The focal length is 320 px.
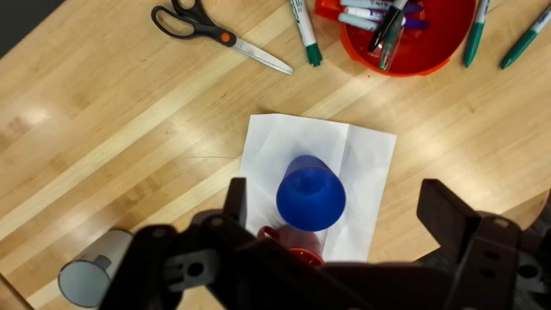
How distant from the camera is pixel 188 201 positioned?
0.492 metres

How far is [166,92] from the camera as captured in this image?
0.450 metres

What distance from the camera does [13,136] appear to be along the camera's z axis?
1.583ft

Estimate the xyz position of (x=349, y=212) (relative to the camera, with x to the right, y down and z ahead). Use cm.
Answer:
(10.7, 8.2, 45.7)

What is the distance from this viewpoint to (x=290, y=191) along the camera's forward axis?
365mm

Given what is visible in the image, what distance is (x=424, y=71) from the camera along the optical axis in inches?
13.77

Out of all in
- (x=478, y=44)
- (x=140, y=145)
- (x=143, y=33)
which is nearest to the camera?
(x=478, y=44)

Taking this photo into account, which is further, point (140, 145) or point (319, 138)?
point (140, 145)

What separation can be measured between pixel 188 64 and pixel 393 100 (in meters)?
0.287

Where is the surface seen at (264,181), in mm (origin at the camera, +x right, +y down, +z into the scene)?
(-17, 37, 450)

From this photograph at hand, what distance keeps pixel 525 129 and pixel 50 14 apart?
26.25 inches

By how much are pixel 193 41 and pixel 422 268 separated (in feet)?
1.364

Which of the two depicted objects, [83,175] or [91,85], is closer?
[91,85]

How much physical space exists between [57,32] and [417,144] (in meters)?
0.523

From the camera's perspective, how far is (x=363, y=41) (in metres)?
0.360

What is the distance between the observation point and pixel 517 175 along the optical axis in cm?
44.3

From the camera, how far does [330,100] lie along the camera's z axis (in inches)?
17.23
